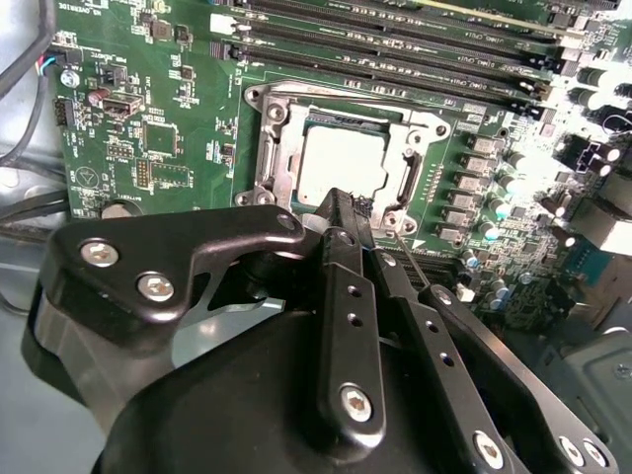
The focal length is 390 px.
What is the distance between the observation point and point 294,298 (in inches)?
4.38

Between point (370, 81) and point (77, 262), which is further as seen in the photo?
point (370, 81)

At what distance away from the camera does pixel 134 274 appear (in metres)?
0.073

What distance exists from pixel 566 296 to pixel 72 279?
25.0cm

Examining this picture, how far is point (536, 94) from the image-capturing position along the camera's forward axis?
175 mm

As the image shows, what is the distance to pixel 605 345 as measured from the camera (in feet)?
0.658

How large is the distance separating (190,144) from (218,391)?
162 millimetres

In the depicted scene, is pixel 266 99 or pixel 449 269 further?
pixel 449 269

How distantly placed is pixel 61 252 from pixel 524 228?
0.228 m

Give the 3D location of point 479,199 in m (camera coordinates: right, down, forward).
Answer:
(0.091, -0.019, 0.216)

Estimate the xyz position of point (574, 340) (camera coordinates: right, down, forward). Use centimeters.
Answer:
(15.5, 6.3, 23.1)

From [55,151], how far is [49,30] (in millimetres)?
76

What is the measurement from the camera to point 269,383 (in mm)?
70

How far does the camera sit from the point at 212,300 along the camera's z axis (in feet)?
0.340

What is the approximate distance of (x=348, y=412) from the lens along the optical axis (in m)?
0.063

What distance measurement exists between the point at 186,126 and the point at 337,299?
0.481 ft

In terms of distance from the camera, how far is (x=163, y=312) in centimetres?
6.9

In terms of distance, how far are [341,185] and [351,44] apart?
0.066 metres

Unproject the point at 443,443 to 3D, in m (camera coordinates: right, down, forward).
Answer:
(0.023, 0.037, 0.068)

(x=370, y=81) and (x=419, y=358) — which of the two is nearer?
(x=419, y=358)

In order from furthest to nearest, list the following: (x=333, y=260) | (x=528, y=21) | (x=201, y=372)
1. (x=528, y=21)
2. (x=333, y=260)
3. (x=201, y=372)

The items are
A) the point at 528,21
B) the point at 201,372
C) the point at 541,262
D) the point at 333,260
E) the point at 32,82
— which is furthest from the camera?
the point at 541,262

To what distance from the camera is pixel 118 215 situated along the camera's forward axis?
8.54 inches
